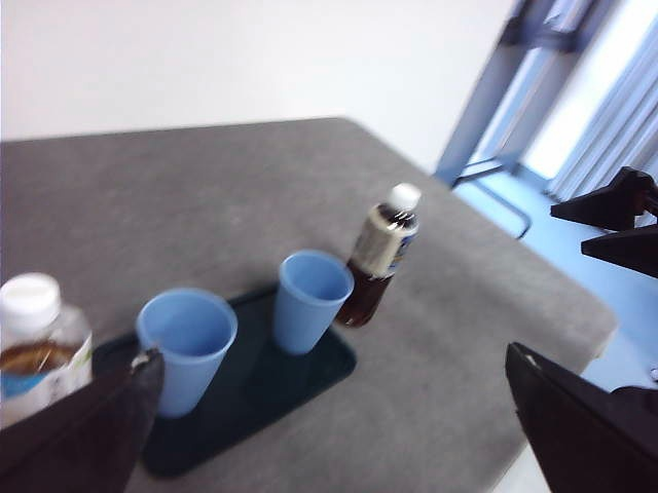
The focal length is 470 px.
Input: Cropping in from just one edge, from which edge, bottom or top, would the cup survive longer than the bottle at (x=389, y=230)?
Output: Top
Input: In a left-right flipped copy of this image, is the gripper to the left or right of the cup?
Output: Left
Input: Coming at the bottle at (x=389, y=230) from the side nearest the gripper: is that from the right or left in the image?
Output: Left
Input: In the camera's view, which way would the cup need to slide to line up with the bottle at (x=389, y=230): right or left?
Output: Right
